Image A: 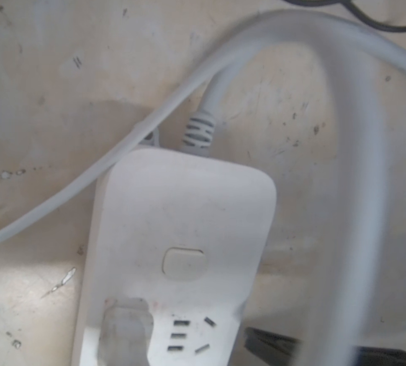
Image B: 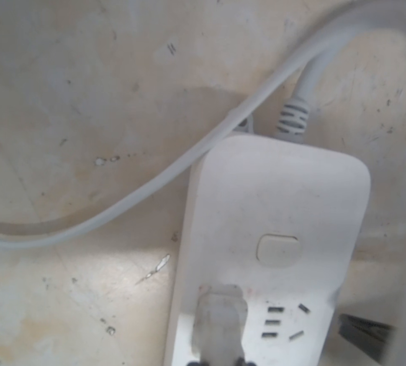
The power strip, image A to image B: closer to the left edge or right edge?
right edge
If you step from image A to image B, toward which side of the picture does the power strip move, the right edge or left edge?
right edge
